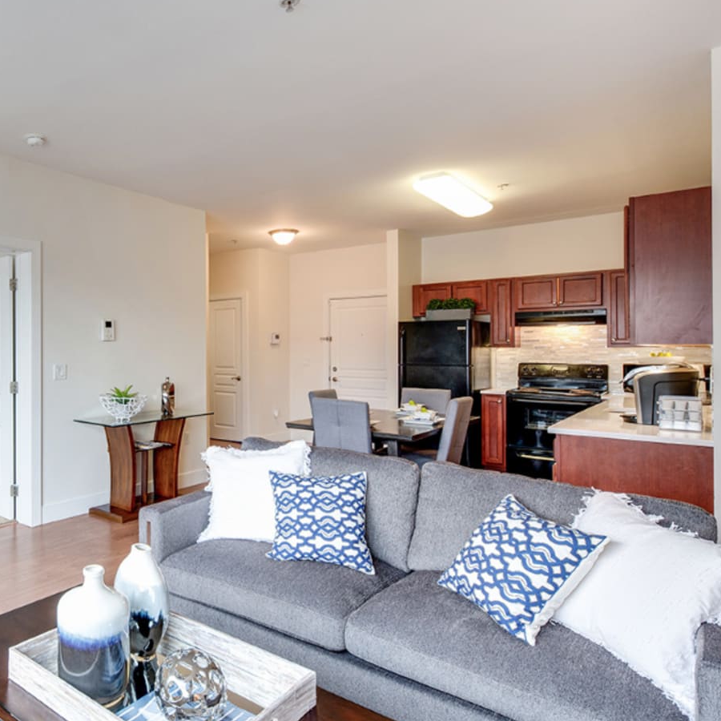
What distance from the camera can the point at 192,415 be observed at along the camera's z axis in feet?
14.4

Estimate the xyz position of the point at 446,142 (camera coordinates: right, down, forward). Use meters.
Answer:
(0.56, -1.41, 3.48)

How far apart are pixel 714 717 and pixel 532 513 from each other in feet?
2.46

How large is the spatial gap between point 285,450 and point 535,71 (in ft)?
7.17

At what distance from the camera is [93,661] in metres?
1.20

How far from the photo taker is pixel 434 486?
2.10 meters

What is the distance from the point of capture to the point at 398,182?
14.0ft

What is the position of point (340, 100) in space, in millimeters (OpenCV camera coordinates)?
(-106, -1390, 2876)

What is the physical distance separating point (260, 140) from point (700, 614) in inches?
128

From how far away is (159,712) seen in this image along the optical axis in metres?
1.19

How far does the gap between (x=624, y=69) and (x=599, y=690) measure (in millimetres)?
2678

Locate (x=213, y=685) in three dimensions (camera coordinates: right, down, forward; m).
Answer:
(-0.32, 0.70, 1.15)

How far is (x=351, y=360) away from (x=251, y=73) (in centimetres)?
459

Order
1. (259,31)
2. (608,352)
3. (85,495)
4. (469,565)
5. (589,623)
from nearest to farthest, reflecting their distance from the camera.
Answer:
(589,623) → (469,565) → (259,31) → (85,495) → (608,352)

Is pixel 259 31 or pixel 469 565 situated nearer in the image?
pixel 469 565

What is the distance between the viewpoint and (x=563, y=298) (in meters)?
5.38

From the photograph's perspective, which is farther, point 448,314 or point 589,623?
point 448,314

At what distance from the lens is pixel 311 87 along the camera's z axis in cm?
274

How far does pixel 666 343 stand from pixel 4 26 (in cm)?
347

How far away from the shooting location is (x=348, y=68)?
256 centimetres

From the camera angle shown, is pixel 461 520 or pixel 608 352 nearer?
pixel 461 520

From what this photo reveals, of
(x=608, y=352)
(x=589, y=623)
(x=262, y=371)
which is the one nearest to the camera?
(x=589, y=623)

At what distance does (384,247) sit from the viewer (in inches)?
265
